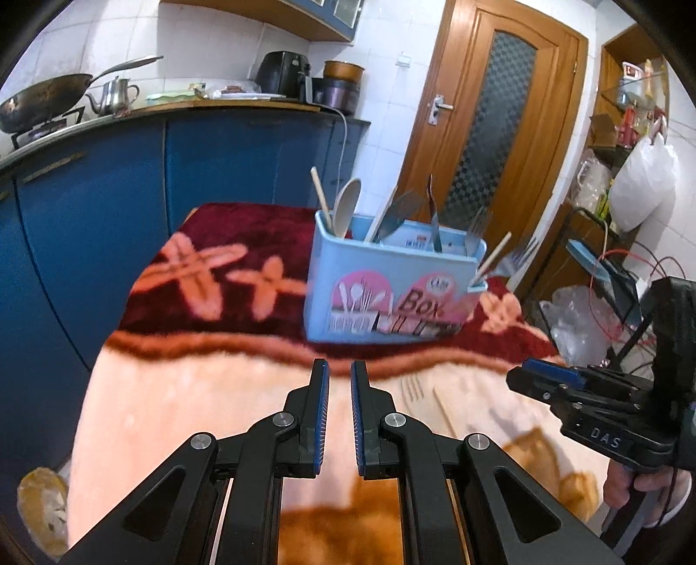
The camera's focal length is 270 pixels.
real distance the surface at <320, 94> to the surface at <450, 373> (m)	1.458
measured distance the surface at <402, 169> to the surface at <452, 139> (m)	0.355
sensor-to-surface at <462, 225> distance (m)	1.407
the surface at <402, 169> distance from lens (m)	1.398
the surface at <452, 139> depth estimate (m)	1.148
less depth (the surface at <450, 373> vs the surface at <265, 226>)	surface at <450, 373>
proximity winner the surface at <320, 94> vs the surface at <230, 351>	surface at <230, 351>
